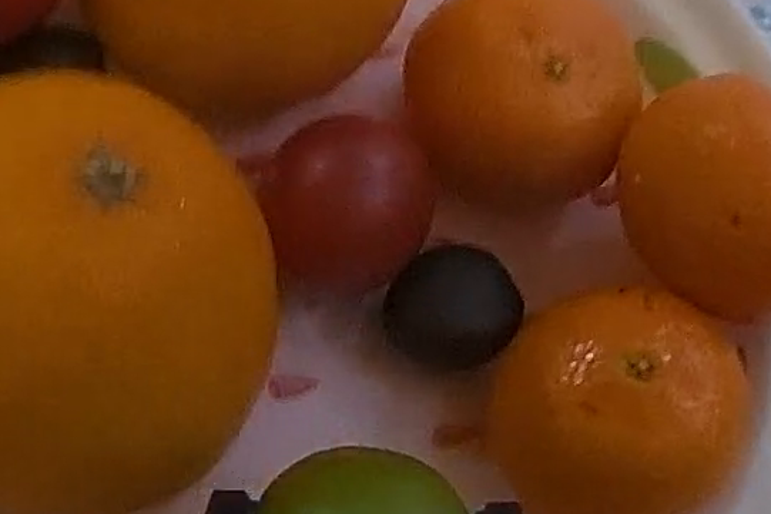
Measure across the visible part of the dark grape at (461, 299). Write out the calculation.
Physical span ≈ 2.3 cm
Edges: (407, 360), (499, 259)
Span in pixels = √((499 − 407)² + (360 − 259)²) = 137 px
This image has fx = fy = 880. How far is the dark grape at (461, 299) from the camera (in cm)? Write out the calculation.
Depth = focal length × physical span ÷ span in pixels = 880 × 2.3 ÷ 137 = 14.8 cm
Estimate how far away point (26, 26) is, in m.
0.131
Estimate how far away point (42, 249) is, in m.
0.098
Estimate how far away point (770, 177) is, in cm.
13.0
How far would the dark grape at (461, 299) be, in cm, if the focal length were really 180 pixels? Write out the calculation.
Depth = focal length × physical span ÷ span in pixels = 180 × 2.3 ÷ 137 = 3.0 cm
